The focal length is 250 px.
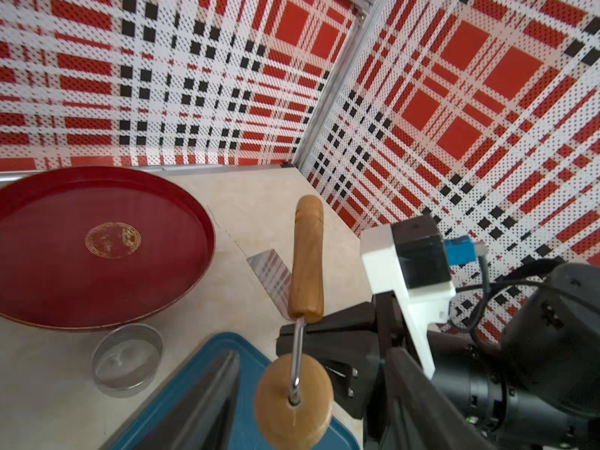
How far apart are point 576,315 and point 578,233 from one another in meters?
0.53

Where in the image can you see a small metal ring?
[126, 360]

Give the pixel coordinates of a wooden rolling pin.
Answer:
[306,257]

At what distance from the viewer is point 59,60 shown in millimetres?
400

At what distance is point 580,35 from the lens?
0.42 metres

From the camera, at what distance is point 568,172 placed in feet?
1.52

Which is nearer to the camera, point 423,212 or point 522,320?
point 522,320

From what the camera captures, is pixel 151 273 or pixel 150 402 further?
pixel 151 273

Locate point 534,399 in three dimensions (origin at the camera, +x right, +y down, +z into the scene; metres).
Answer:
(0.145, 0.101, 0.150)

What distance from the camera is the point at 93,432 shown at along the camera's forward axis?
0.28 metres

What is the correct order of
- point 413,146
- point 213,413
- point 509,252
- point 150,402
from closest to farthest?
1. point 213,413
2. point 150,402
3. point 509,252
4. point 413,146

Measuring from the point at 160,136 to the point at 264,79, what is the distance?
0.28 meters

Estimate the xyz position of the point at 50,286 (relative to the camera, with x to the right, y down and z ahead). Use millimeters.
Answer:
(-324, 75, 343)

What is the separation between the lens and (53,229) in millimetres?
393

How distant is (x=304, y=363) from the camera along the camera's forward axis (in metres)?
0.13

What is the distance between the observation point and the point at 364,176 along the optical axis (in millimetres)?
764

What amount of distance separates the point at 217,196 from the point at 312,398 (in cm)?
53.4

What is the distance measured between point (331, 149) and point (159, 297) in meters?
0.64

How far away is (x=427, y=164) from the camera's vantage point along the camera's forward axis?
63.5 centimetres
